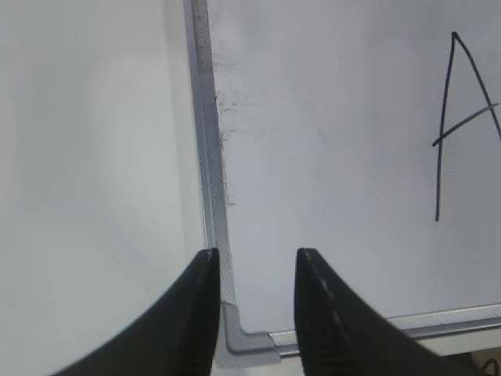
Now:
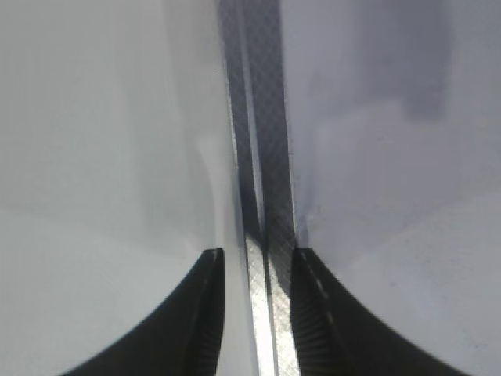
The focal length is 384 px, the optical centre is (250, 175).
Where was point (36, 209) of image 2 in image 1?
[93, 18]
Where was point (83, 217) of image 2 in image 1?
[114, 23]
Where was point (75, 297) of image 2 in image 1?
[105, 64]
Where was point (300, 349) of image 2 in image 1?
on the gripper
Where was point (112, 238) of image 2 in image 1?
[126, 34]
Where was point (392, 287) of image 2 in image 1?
[252, 53]
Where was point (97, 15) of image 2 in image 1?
out of view
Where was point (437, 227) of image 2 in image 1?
[268, 25]
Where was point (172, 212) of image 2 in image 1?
[154, 22]
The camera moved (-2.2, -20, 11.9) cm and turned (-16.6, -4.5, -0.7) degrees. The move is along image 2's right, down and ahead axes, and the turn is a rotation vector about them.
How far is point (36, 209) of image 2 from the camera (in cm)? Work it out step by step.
In image 1: (93, 18)
Lens distortion: small
Corrected for the turn = (93, 18) rotated by (16.6, 4.5, 0.7) degrees = (105, -128)
Disparity in y = -128 - 209 = -337 px
Pixels from centre = -128 - 175 = -303 px
Depth = (focal length × move down - pixels from centre × move ahead) / disparity = (384 × (-20) - (-303) × 11.9) / (-337) = (-7680 - (-3605.7)) / (-337) = -4074.3 / (-337) = 12.1 cm
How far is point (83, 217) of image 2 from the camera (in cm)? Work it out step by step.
In image 1: (114, 23)
Lens distortion: small
Corrected for the turn = (114, 23) rotated by (16.6, 4.5, 0.7) degrees = (129, -122)
Disparity in y = -122 - 217 = -339 px
Pixels from centre = -122 - 175 = -297 px
Depth = (focal length × move down - pixels from centre × move ahead) / disparity = (384 × (-20) - (-297) × 11.9) / (-339) = (-7680 - (-3534.3)) / (-339) = -4145.7 / (-339) = 12.2 cm
